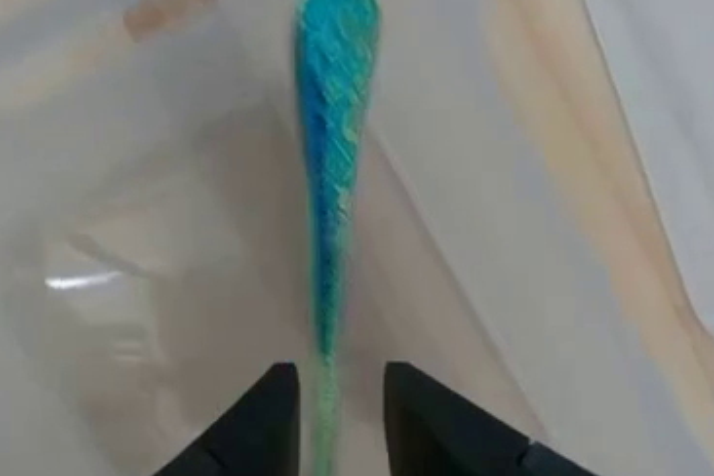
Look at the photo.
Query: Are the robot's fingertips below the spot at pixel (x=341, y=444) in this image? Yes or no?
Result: No
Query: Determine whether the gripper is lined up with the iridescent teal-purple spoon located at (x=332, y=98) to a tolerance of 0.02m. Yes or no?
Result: No
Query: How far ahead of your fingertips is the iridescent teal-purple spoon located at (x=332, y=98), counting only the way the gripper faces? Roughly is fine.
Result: 5cm
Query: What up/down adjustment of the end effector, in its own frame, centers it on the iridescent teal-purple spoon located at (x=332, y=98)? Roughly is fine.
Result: 4cm up
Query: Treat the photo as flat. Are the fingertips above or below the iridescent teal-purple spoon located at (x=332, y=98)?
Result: Below
